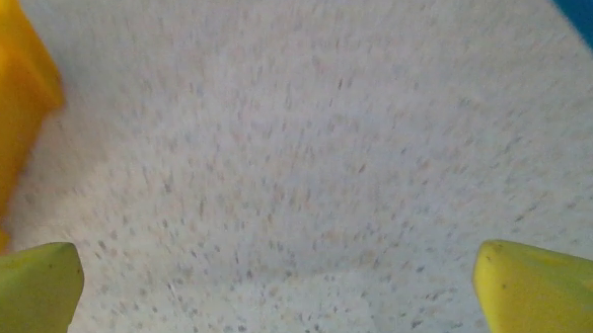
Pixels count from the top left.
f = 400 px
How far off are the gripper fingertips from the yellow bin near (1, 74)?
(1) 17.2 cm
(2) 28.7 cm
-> 1
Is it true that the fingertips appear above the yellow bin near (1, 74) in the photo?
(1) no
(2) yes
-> 1
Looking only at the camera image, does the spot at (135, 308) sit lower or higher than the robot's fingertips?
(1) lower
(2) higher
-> 1
